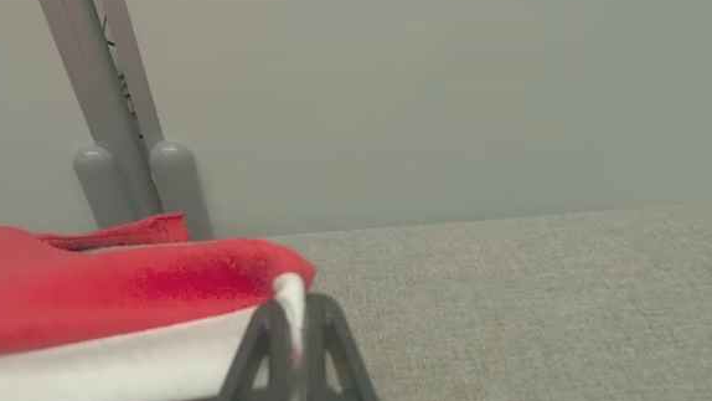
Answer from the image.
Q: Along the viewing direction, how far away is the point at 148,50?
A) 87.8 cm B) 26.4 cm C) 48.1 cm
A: C)
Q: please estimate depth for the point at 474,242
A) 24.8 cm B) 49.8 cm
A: A)
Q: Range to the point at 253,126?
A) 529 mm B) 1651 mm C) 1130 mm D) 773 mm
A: A)
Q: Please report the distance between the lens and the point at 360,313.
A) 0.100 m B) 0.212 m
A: B)
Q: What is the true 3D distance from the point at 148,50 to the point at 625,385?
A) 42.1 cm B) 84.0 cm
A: A)
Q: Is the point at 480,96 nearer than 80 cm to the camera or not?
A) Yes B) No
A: A)
